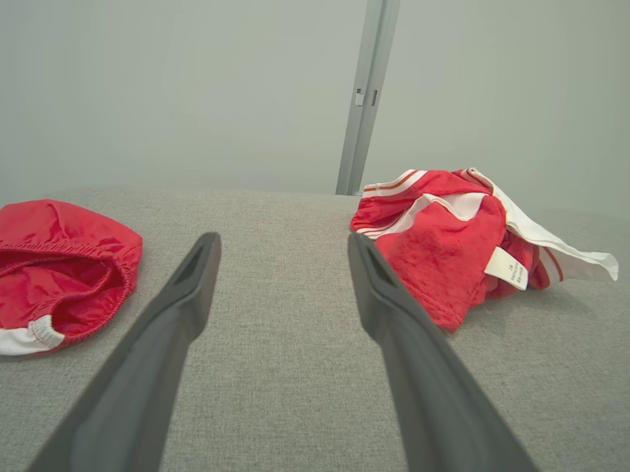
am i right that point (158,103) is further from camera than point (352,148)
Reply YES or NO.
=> NO
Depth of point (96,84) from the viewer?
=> roughly 63.8cm
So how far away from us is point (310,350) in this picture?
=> roughly 25.0cm
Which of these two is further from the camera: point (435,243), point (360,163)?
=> point (360,163)
